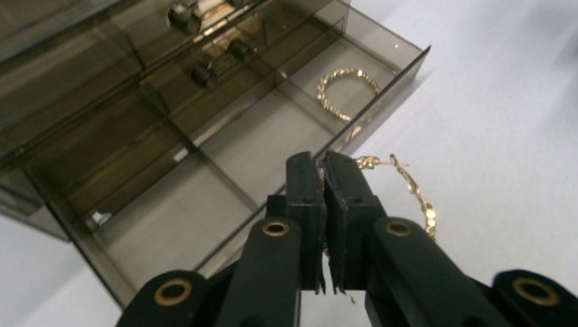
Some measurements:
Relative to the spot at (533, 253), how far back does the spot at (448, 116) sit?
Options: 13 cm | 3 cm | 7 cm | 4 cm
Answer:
4 cm
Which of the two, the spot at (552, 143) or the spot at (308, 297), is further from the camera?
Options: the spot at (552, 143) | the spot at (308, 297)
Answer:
the spot at (552, 143)
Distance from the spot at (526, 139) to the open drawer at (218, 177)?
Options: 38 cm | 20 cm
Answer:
20 cm
